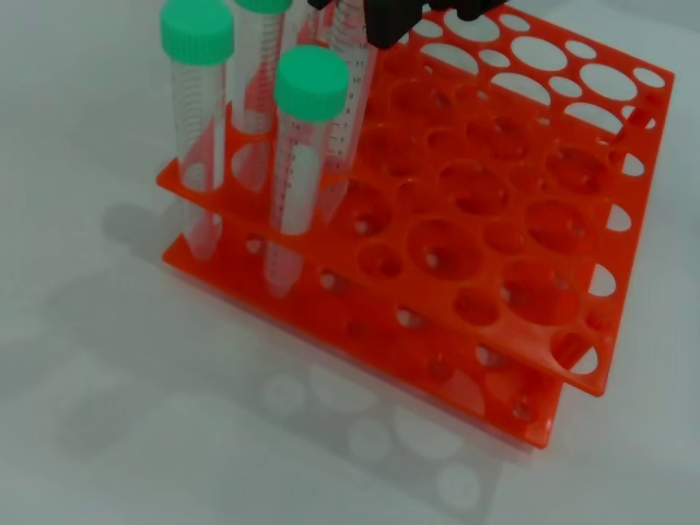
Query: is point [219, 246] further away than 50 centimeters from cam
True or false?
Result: False.
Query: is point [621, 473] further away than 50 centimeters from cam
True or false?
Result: False.
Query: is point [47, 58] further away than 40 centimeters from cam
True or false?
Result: False.
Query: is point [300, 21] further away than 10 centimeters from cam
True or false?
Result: True.
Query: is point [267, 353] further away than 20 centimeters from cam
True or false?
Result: True.
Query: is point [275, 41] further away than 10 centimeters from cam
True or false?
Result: True.
